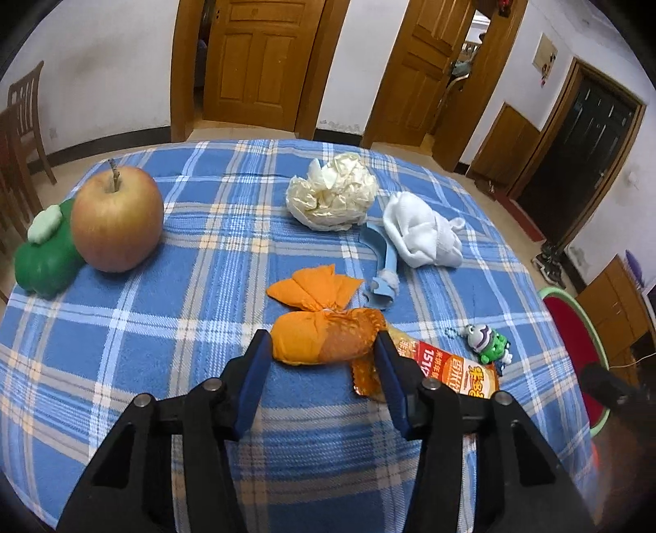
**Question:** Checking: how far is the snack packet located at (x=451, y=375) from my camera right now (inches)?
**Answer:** approx. 4.5 inches

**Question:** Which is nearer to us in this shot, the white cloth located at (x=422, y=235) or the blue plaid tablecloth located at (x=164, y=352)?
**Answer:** the blue plaid tablecloth

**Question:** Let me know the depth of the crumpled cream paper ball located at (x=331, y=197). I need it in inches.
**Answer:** approx. 6.7 inches

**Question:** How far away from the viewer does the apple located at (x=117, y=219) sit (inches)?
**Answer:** approx. 3.9 inches

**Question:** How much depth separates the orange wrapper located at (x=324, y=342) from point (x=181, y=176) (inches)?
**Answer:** approx. 3.5 inches

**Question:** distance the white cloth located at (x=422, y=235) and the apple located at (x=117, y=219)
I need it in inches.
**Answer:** approx. 7.4 inches

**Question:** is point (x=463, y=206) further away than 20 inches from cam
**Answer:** no

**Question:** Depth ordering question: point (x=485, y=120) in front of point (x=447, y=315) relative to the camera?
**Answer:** no

